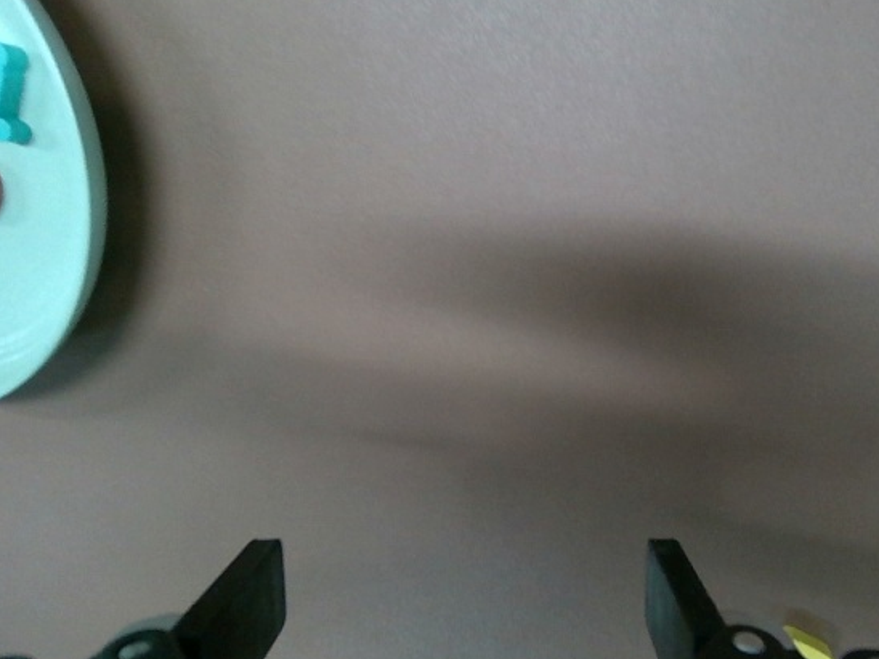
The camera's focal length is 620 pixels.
Measure how far the green plate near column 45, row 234 is from the gripper's fingertips. (in millimetres)
197mm
